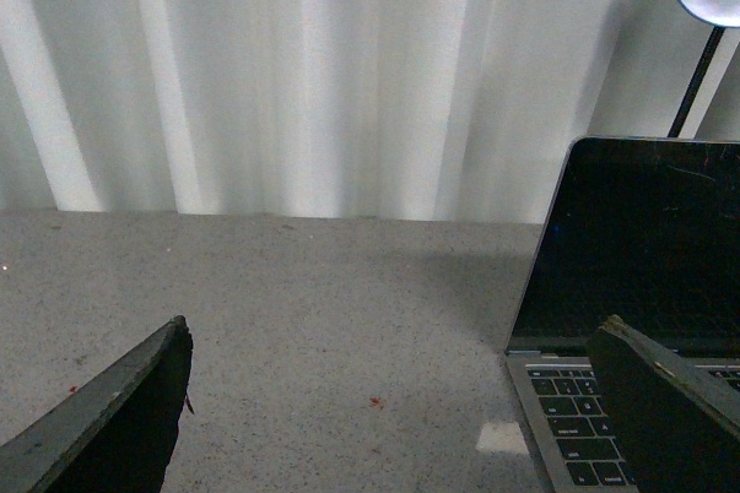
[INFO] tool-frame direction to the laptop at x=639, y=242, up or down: down
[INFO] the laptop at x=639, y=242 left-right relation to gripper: right
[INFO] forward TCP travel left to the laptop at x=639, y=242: 0.230 meters
